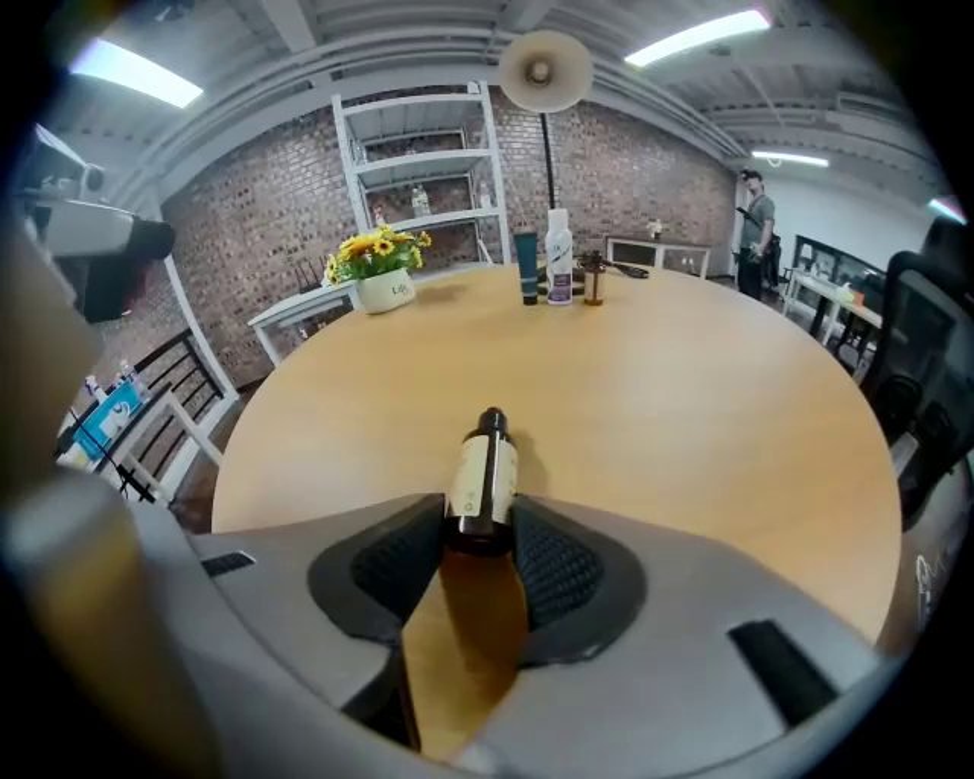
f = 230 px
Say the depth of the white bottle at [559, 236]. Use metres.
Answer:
Somewhere near 0.286 m.
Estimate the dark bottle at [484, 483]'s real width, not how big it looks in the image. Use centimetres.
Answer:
I'd say 2.9 cm.
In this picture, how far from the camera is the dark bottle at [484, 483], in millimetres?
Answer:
Estimated at 101 mm.
